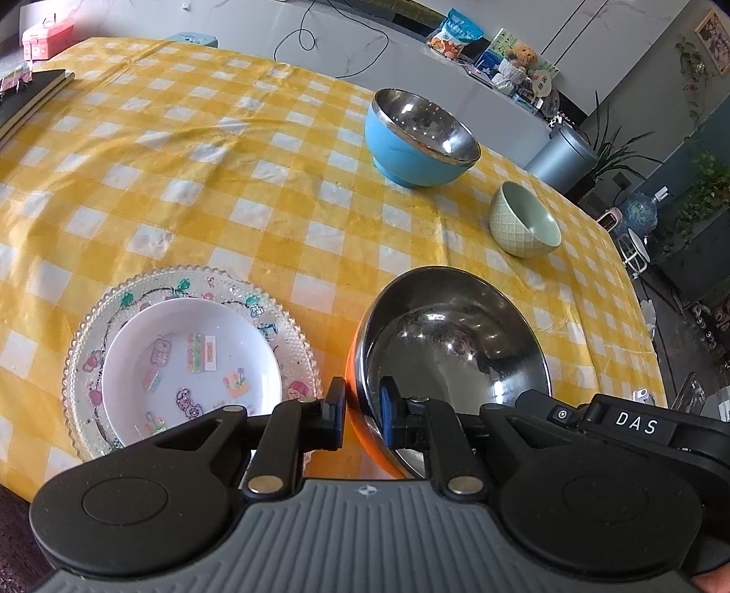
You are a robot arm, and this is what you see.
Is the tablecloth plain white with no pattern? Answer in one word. No
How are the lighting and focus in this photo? The scene is brightly lit and the objects on the table are mostly in clear focus.
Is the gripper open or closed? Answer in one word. Open
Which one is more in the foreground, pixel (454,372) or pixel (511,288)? Pixel (454,372)
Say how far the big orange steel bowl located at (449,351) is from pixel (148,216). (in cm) 22.8 centimeters
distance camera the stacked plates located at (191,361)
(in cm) 16.4 centimeters
